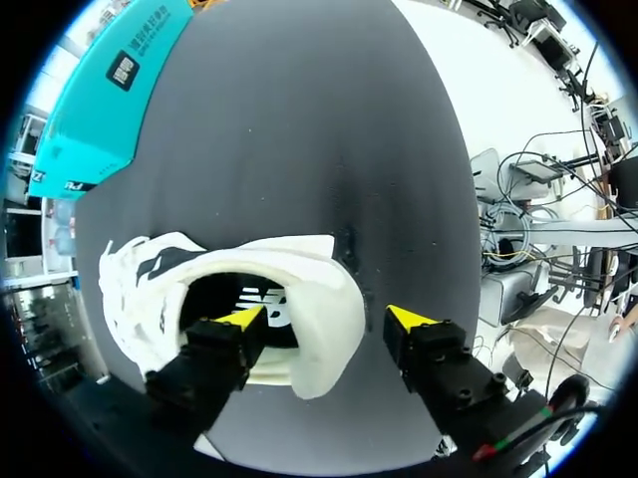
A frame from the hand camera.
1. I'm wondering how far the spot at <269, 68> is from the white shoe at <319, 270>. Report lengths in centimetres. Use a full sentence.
The spot at <269, 68> lies at a distance from the white shoe at <319, 270> of about 23.2 cm.
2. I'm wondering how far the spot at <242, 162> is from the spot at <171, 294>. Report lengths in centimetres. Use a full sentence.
The spot at <242, 162> lies at a distance from the spot at <171, 294> of about 13.7 cm.
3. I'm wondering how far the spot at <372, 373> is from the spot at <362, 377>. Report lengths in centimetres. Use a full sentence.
The spot at <372, 373> lies at a distance from the spot at <362, 377> of about 1.1 cm.
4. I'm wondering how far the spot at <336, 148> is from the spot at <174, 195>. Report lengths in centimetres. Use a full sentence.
The spot at <336, 148> lies at a distance from the spot at <174, 195> of about 17.5 cm.
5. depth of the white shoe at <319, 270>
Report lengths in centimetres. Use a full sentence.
The white shoe at <319, 270> is at a depth of 9.9 cm.
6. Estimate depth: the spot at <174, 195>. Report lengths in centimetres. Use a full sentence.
From where the picture was taken, the spot at <174, 195> is about 18.3 cm away.
